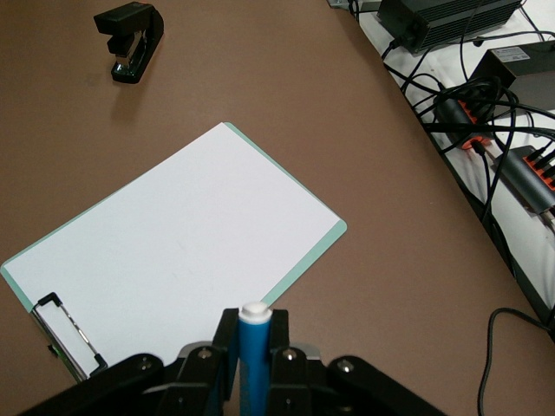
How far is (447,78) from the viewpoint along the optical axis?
0.563 metres

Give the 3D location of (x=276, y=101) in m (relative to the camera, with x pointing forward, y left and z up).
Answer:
(0.495, 0.005, 0.159)

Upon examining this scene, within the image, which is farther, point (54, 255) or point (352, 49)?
point (352, 49)

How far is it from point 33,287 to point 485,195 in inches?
21.78

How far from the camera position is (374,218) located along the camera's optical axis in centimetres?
41.4

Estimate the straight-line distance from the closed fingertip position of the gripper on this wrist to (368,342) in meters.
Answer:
0.220

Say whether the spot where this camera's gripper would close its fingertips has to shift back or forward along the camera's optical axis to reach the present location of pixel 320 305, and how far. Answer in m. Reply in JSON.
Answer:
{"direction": "forward", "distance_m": 0.192}

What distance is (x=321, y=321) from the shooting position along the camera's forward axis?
348mm

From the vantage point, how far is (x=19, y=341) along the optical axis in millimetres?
312

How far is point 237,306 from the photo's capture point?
0.344 meters

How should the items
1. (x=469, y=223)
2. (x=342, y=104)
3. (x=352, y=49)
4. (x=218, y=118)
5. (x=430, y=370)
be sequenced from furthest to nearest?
(x=352, y=49) → (x=342, y=104) → (x=218, y=118) → (x=469, y=223) → (x=430, y=370)

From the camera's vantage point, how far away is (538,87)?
0.493 metres

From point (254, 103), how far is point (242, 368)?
407mm

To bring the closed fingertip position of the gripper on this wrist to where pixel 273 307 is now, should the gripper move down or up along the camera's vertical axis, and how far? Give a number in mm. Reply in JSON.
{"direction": "down", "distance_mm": 42}

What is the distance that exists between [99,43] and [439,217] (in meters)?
0.562

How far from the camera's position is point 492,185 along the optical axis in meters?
0.434

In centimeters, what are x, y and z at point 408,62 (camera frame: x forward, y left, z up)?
(57.5, -22.3, 25.3)

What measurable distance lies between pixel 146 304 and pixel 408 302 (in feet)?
0.909

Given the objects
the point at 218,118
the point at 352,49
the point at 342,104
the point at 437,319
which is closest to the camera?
the point at 437,319

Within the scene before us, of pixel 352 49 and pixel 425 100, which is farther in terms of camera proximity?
pixel 352 49

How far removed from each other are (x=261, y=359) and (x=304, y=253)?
0.236 metres

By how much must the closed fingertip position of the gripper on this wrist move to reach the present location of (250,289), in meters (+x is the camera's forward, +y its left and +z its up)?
(0.192, 0.020, -0.024)

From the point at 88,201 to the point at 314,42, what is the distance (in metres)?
0.437

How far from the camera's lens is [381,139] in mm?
480

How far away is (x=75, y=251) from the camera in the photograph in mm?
356

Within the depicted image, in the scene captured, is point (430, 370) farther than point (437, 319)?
No

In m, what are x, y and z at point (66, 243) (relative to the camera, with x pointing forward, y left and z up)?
(0.360, 0.231, -0.036)
